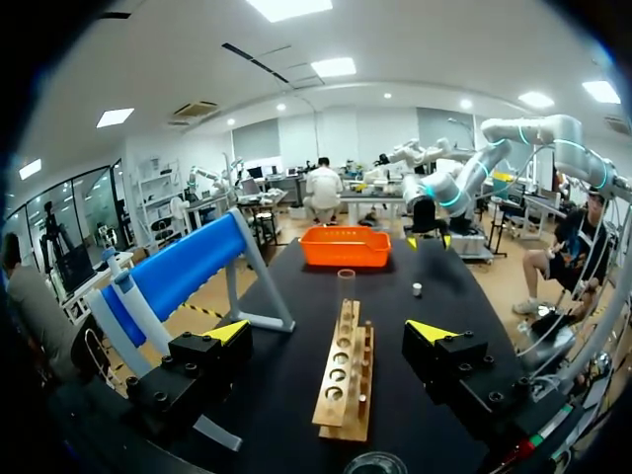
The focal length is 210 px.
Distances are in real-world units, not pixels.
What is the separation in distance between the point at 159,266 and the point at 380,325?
1.395ft

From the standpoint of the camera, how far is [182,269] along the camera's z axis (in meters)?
0.222

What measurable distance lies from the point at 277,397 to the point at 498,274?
2.449 m

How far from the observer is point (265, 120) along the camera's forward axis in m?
5.034

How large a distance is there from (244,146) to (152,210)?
3445 mm

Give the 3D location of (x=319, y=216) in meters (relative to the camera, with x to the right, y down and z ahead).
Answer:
(-0.113, -0.510, 3.470)

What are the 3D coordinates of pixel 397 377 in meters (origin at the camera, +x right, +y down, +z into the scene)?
(0.124, 0.228, 0.301)

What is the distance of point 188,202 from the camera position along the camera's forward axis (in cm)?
243.2

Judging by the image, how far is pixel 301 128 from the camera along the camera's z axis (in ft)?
16.403

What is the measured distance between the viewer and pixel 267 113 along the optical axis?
4.241 meters

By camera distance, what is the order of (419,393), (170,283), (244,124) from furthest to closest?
(244,124), (419,393), (170,283)

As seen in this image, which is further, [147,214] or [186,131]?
[186,131]

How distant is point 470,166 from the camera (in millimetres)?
627

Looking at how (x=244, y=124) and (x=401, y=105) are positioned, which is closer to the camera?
(x=401, y=105)

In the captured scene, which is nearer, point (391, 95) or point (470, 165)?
point (470, 165)

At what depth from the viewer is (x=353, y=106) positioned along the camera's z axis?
4.297 metres

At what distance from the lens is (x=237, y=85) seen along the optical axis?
2403 millimetres

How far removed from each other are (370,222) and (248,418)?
264.8cm

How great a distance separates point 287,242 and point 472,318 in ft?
9.085

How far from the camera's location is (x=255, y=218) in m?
2.873

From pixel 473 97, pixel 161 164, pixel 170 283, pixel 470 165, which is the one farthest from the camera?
pixel 161 164

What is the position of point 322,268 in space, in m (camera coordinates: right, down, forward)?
(-0.013, 0.068, 0.684)

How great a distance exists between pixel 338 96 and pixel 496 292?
4363 millimetres
